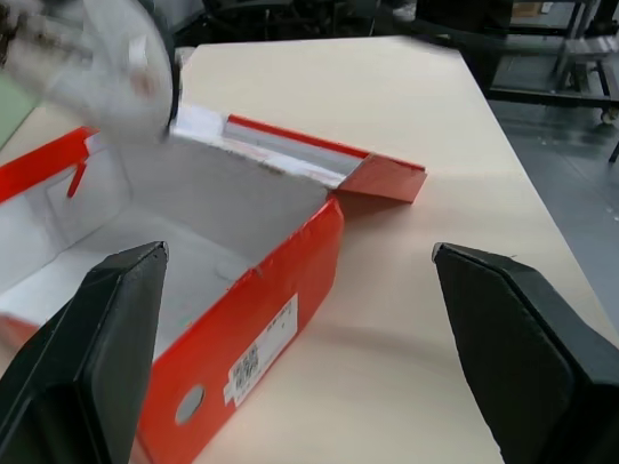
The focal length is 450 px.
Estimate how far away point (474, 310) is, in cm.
8.5
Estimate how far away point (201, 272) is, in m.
0.308
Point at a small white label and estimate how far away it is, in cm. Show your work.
Pixel: (262, 351)
Edge pixels: (224, 401), (297, 307)
Span in the image = √((297 − 224)² + (401 − 307)²) = 119 px
Real span ≈ 6.5 cm
Distance from the camera = focal length × real span / span in the image = 450 × 6.5 / 119 = 24.6 cm
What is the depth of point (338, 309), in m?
0.276
